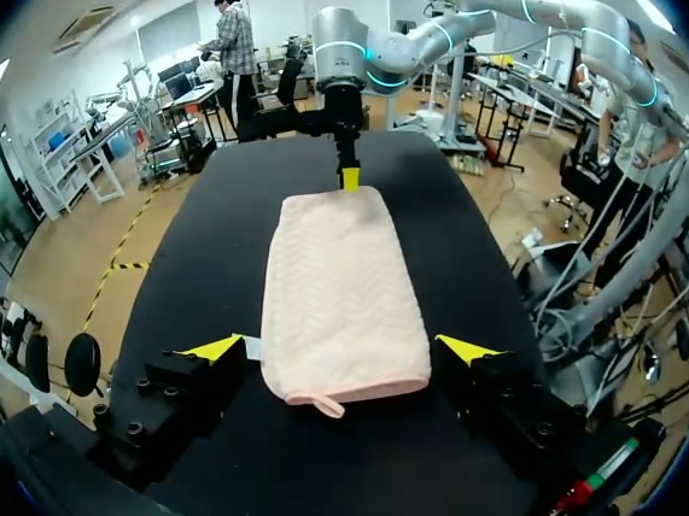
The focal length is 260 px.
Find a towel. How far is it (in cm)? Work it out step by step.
Position in the image: (338, 294)
Endpoints: (262, 321), (411, 281)
Size in pixels = √((411 - 262)² + (321 - 281)²) = 154 px
True size ≈ 20.3 cm
Depth = focal length × true size / size in pixels = 260 × 20.3 / 154 = 34.3 cm
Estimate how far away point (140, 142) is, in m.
2.895
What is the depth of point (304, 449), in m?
0.219
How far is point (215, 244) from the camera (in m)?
0.441
